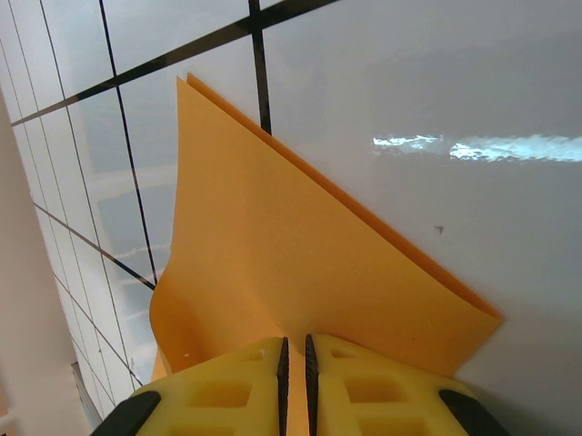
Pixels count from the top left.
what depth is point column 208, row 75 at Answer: Roughly 10.3 cm.
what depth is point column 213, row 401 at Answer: Roughly 7.1 cm.
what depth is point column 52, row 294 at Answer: Roughly 58.6 cm.
